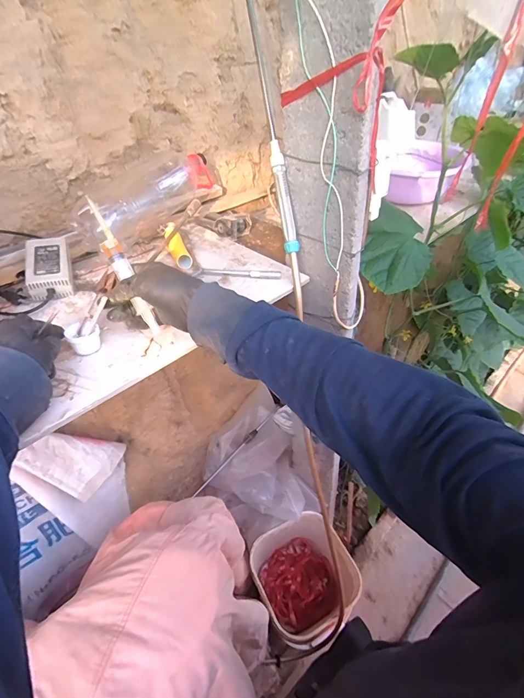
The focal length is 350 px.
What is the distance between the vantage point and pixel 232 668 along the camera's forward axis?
0.517 meters

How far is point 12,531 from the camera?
27.3 centimetres

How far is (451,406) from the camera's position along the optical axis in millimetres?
299

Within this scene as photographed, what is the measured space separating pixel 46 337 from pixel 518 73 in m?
1.875

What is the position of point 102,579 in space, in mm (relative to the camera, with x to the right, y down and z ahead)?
(-241, 349, 531)

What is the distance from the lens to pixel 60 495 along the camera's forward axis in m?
0.678

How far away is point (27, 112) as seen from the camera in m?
0.582

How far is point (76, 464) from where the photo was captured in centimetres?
69.1

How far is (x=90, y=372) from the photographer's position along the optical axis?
426 mm

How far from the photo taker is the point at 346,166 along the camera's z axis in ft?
1.561

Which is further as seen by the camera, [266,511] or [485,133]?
[266,511]

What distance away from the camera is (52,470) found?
65.5 cm

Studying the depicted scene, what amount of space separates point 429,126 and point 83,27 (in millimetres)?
1111

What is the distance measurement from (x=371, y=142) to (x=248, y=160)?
1.619ft

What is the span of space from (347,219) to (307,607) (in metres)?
1.071

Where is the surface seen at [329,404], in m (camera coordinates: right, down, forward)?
(0.067, 0.055, 0.346)

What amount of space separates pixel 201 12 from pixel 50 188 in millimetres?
524

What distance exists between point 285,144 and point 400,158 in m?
0.779

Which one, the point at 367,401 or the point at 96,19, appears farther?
the point at 96,19

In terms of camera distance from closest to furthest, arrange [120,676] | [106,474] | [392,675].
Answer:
[392,675] → [120,676] → [106,474]

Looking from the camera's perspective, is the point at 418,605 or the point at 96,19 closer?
the point at 96,19

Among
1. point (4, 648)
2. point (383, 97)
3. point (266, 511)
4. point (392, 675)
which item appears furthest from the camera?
point (383, 97)

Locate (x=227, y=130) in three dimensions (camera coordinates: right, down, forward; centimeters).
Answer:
(-8.2, -52.6, 84.3)
